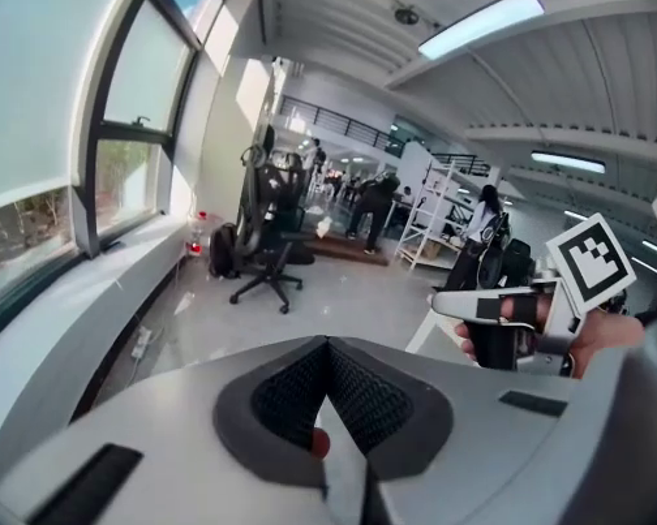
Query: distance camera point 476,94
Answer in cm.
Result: 172.4 centimeters.
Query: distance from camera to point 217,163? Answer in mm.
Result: 1365 millimeters.
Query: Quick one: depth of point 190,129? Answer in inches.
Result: 46.4 inches.
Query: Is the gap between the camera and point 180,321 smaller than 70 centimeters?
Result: No.
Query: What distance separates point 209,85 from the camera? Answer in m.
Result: 1.044 meters.
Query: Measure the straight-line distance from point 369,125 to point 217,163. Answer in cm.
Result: 508.3 centimeters.
